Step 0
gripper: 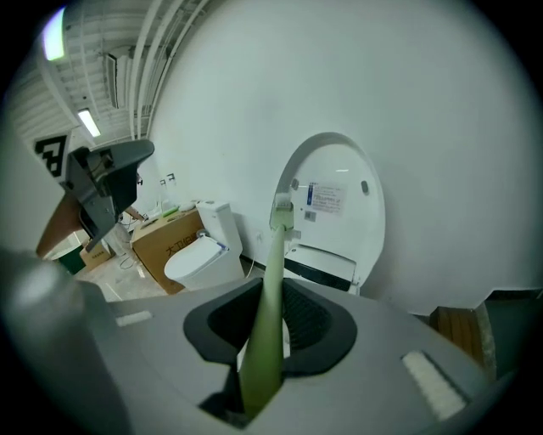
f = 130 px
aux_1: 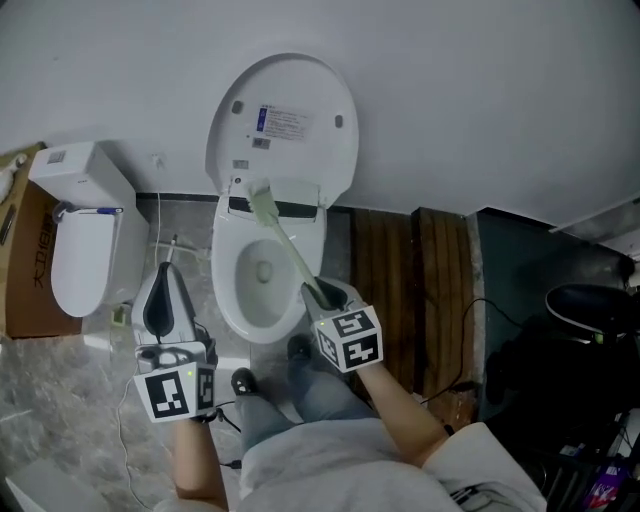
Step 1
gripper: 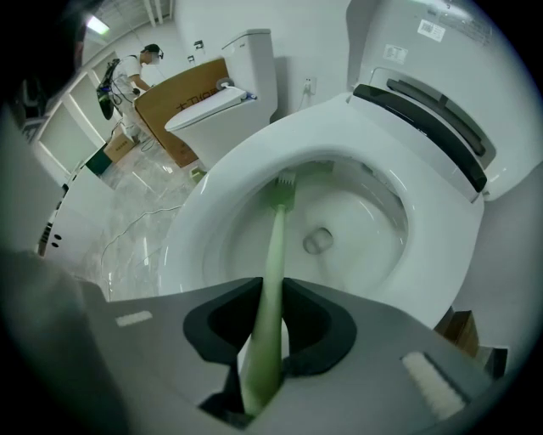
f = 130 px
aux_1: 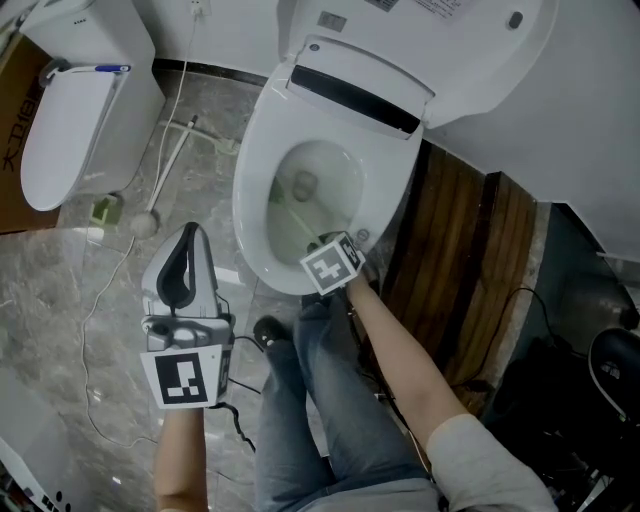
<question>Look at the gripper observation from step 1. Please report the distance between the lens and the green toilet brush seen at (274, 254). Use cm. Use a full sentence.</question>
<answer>The estimated depth of the green toilet brush seen at (274, 254) from the camera is 12cm.</answer>
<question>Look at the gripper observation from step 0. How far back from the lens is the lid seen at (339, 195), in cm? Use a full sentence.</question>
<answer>The distance from the camera to the lid seen at (339, 195) is 41cm.</answer>
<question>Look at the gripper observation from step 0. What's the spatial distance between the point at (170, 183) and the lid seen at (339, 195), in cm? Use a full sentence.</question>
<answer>The distance from the point at (170, 183) to the lid seen at (339, 195) is 280cm.</answer>
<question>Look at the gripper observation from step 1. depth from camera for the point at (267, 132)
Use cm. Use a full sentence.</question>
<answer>From where the picture was taken, the point at (267, 132) is about 19cm away.</answer>
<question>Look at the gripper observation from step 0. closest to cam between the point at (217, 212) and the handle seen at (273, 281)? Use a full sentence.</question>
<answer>Measured from the camera, the closer of the point at (217, 212) and the handle seen at (273, 281) is the handle seen at (273, 281).</answer>
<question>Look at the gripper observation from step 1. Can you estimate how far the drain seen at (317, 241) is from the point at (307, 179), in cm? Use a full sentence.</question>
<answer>A string stretched from the point at (307, 179) to the drain seen at (317, 241) would measure 19cm.</answer>
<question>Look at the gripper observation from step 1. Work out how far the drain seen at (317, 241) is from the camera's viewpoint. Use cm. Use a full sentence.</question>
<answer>The drain seen at (317, 241) has a depth from the camera of 38cm.</answer>
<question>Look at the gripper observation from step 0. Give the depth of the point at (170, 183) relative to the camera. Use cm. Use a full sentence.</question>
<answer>The z-distance from the camera to the point at (170, 183) is 202cm.</answer>
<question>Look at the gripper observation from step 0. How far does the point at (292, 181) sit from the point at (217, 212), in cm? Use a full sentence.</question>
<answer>The Euclidean distance from the point at (217, 212) to the point at (292, 181) measures 52cm.</answer>
